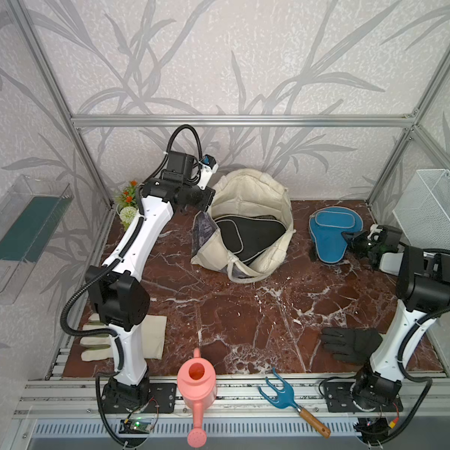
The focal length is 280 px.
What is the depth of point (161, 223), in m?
0.585
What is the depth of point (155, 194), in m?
0.593
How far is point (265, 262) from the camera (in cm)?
82.5
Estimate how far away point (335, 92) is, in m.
0.913
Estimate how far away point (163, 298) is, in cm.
94.4
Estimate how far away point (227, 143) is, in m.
1.058
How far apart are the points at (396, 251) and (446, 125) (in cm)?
42.0
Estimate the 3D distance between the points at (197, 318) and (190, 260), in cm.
22.4
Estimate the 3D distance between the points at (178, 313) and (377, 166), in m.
0.974
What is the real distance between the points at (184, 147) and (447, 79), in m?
0.881
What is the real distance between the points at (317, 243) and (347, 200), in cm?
34.3
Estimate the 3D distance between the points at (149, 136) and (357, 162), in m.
0.835
